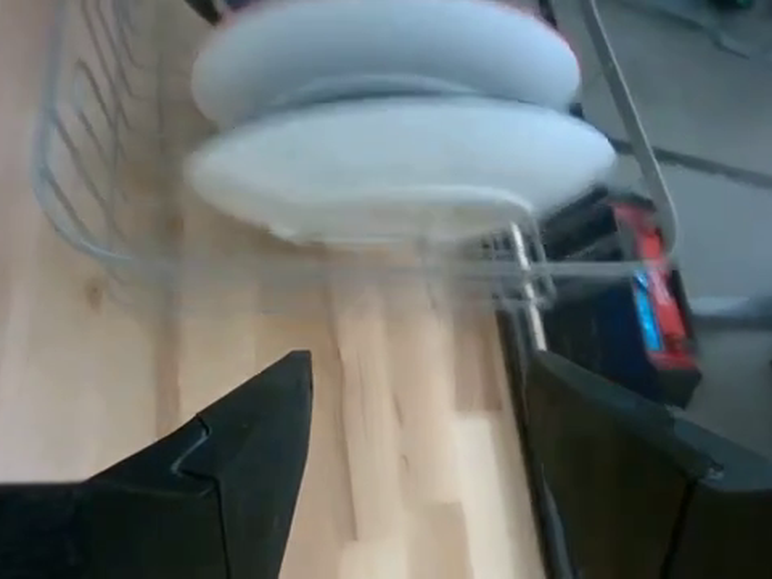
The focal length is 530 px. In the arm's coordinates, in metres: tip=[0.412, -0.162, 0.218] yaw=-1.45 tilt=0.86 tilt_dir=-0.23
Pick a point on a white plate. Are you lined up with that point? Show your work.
White plate: at (362, 47)
Where the gripper would land if lowered vertically: (257, 471)
Gap right in the picture ≈ -0.002 m
Gap up in the picture ≈ 0.147 m
Picture right, in the arm's axes = (cos(yaw), sin(yaw)) = (cos(-1.45), sin(-1.45)) = (0.121, -0.993)
Picture up, in the arm's axes = (-sin(yaw), cos(yaw)) = (0.993, 0.121)
Move = gap right · picture right + gap up · picture up = -0.002 · (0.121, -0.993) + 0.147 · (0.993, 0.121) = (0.146, 0.020) m
New position = tip + move = (0.412, -0.162) + (0.146, 0.020) = (0.558, -0.142) m
Length of the move = √(0.146² + 0.020²) = 0.147 m
Lined up (within 0.02 m)? 0.147 ≥ 0.02, so no
